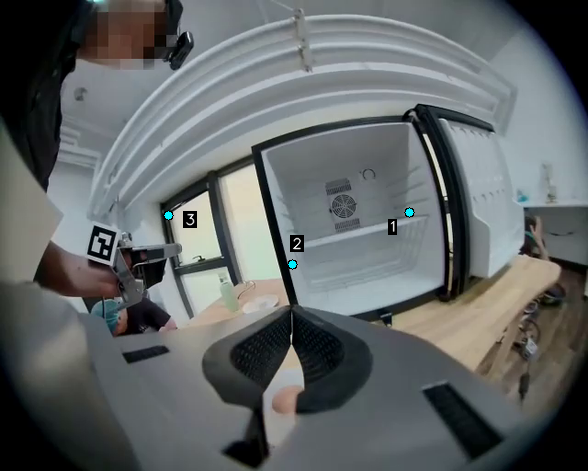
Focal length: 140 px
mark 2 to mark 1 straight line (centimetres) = 37
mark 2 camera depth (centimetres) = 31
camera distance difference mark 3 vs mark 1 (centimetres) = 101
